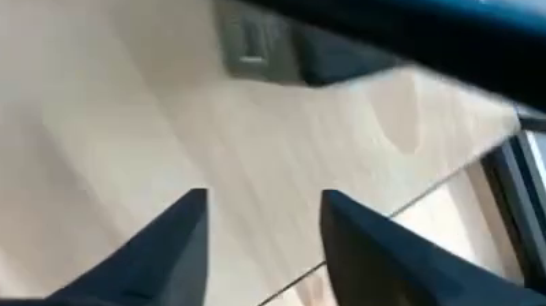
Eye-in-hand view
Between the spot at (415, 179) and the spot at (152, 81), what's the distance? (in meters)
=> 0.141 m.
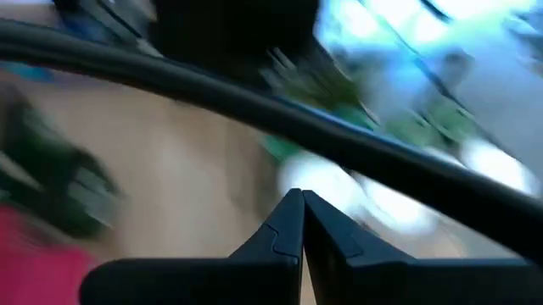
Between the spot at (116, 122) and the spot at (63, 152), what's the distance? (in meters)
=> 0.132 m.
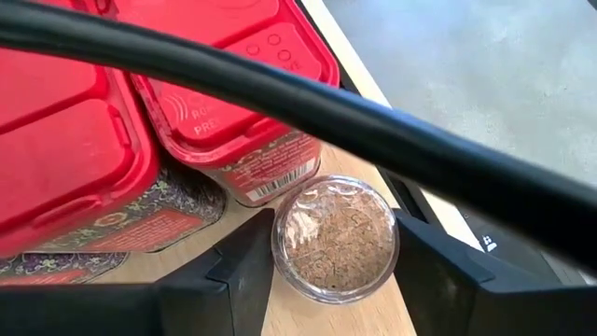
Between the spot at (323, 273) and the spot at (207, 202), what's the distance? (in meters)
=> 0.058 m.
